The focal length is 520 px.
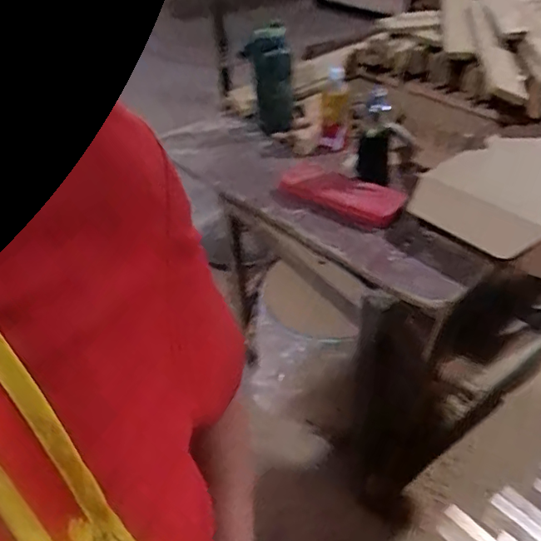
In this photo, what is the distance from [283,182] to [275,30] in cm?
40.7

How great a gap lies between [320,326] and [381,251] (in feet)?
0.770

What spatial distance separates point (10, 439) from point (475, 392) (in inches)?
54.11

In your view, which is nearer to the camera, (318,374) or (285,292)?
(318,374)

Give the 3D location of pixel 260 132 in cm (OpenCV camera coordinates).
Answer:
(-2.9, -37.8, 142.9)

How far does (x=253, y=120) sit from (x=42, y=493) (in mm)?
1392

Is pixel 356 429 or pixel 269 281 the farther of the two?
pixel 356 429

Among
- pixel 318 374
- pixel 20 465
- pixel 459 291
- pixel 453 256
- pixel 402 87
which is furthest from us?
pixel 402 87

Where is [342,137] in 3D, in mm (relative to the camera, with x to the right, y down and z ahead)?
(181, -334, 1307)

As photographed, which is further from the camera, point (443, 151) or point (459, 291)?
point (443, 151)

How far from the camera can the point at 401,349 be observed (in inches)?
54.17

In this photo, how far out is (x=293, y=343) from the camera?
1.102 metres

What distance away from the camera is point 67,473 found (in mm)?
183

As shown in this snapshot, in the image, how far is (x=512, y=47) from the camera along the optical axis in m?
1.182

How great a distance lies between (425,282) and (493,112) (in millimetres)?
565

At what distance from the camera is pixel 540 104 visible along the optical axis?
41.75 inches

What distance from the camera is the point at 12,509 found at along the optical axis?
0.566 ft

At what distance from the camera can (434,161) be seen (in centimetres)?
137.0

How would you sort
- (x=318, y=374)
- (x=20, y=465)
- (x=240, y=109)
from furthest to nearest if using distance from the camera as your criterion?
(x=240, y=109) → (x=318, y=374) → (x=20, y=465)

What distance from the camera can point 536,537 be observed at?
0.540m

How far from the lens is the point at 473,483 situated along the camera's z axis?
1398mm

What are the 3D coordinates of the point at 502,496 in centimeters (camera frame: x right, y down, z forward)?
(25.6, 24.9, 57.4)

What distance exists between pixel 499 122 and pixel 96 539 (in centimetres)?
129.2
